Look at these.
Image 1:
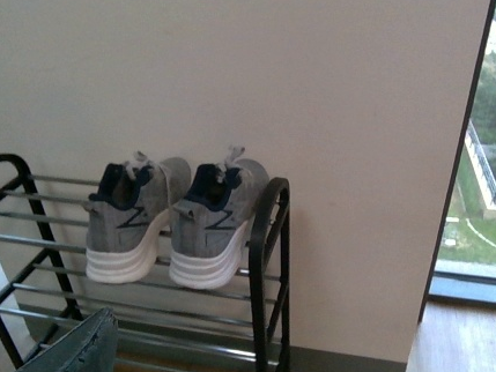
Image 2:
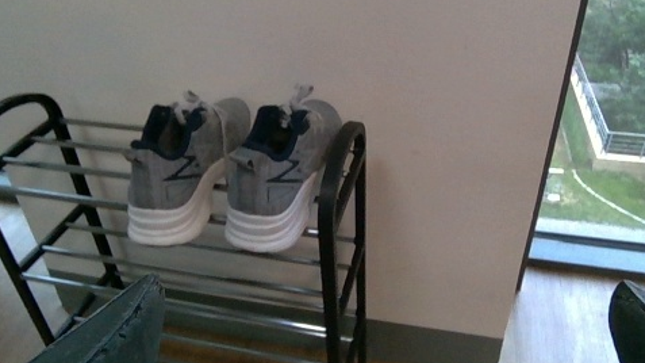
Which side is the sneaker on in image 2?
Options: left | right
left
